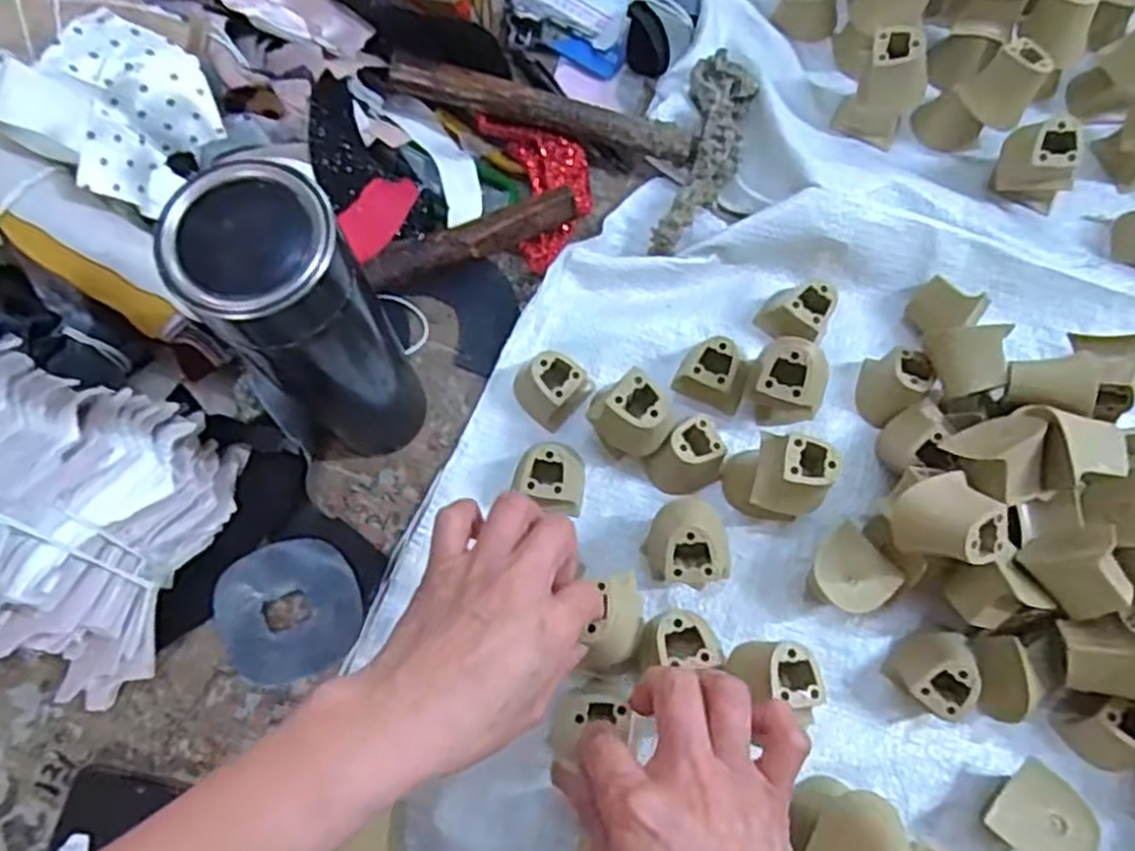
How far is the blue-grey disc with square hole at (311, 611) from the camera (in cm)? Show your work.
Edge pixels: (212, 613), (364, 613)
Physical span ≈ 8.9 cm
Apparent span = 364 − 212 = 152 px
Focal length ≈ 760 px
Distance from the camera = focal length × physical span ÷ apparent span = 760 × 8.9 ÷ 152 = 44.5 cm
